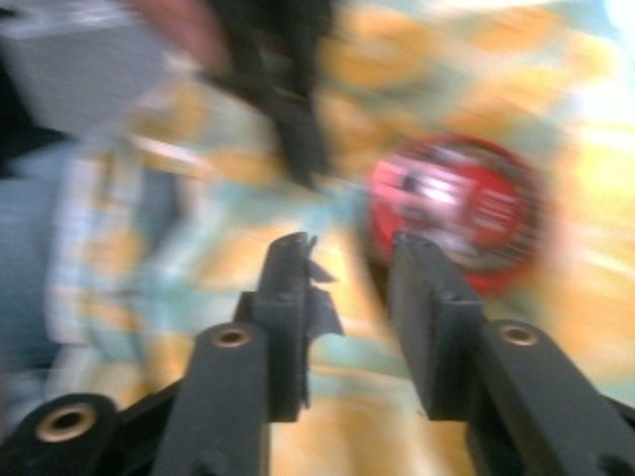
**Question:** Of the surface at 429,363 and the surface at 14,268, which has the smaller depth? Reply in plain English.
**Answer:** Closer: the surface at 429,363

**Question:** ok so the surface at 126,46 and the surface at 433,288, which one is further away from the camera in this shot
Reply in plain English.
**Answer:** The surface at 126,46 lies farther out.

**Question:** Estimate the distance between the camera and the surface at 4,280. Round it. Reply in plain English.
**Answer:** That's 10 in.

